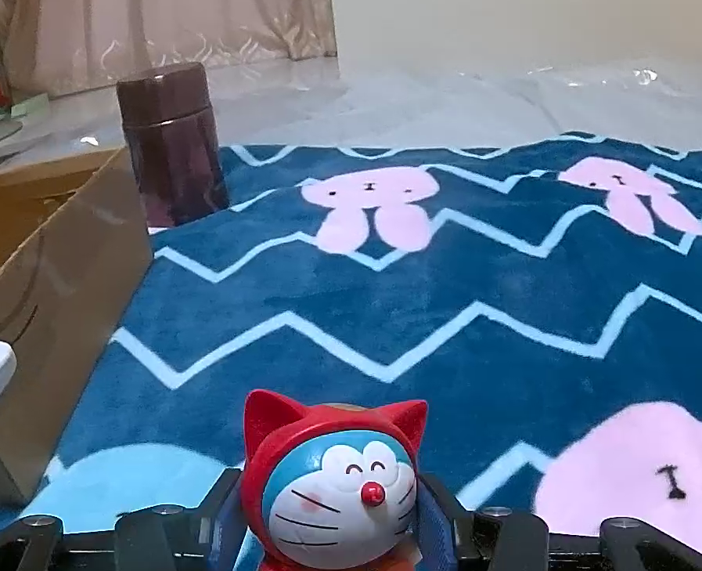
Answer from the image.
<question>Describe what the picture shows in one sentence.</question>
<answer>A black gripper holds a Doraemon figurine in a red hood above a blue blanket with zigzag lines and pink rabbit faces, with a cardboard box and a dark brown container to the left.</answer>
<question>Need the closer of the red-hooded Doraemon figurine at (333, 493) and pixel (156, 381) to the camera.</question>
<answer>red-hooded Doraemon figurine at (333, 493)</answer>
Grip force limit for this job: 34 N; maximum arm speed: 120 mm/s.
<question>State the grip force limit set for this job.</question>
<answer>34 N</answer>
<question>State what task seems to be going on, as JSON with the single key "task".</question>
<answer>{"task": "picking up or moving a figurine with a gripper"}</answer>
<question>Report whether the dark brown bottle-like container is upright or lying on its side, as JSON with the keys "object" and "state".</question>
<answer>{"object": "dark brown container", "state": "upright"}</answer>
